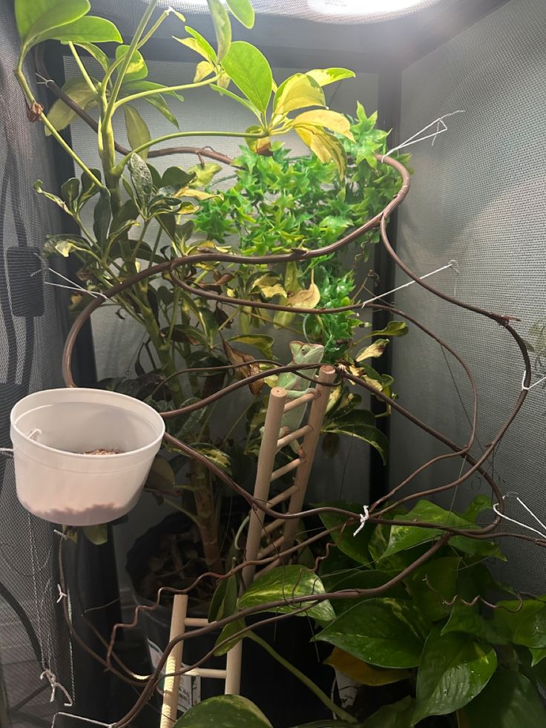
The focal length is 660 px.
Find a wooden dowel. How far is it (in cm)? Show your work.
Position in the image: (264, 477)
Endpoints: (246, 585), (279, 387)
Span in the image = √((279 - 246)² + (585 - 387)²) = 201 px
True span ≈ 17.0 cm
Distance from the camera = focal length × true span / span in the image = 660 × 17.0 / 201 = 55.8 cm
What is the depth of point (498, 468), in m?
0.62
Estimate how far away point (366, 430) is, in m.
0.68
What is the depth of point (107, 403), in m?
0.47
